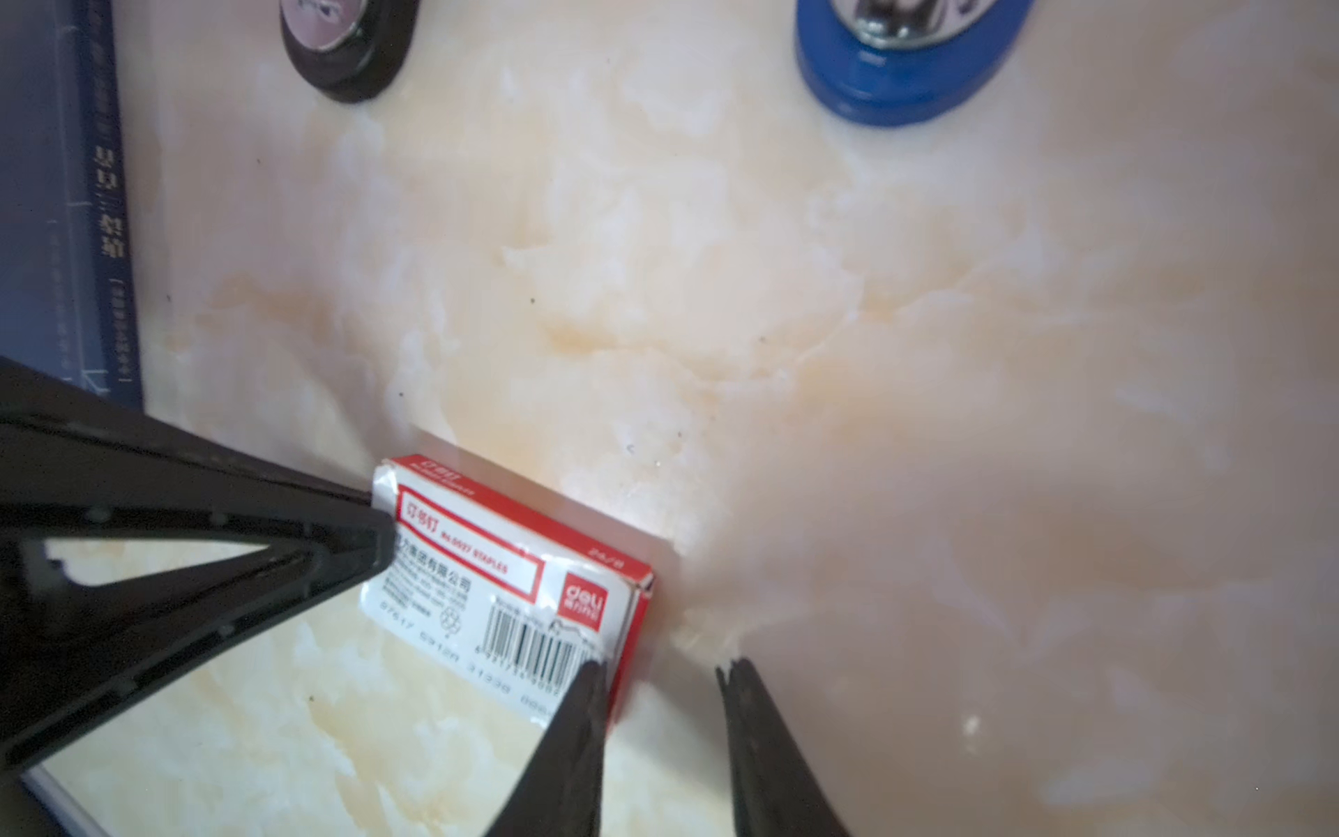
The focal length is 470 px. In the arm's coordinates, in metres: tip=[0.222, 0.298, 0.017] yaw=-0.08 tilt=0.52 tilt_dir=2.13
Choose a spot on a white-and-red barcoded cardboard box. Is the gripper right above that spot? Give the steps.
White-and-red barcoded cardboard box: at (504, 591)
Going straight down, the gripper lands at: (673, 663)
Gap right in the image ≈ -0.035 m
Gap up in the image ≈ 0.015 m
Image right, in the arm's axes = (cos(yaw), sin(yaw)) = (cos(-0.08), sin(-0.08)) = (0.997, -0.080)
Image up, in the arm's axes = (-sin(yaw), cos(yaw)) = (0.080, 0.997)
Move = gap right · image right + gap up · image up = -0.035 · (0.997, -0.080) + 0.015 · (0.080, 0.997) = (-0.034, 0.018) m
New position = tip + move = (0.222, 0.298) + (-0.034, 0.018) = (0.188, 0.316) m
Distance to move = √((-0.034)² + 0.018²) = 0.038 m
Lined up (within 0.02 m)? 0.038 ≥ 0.02, so no
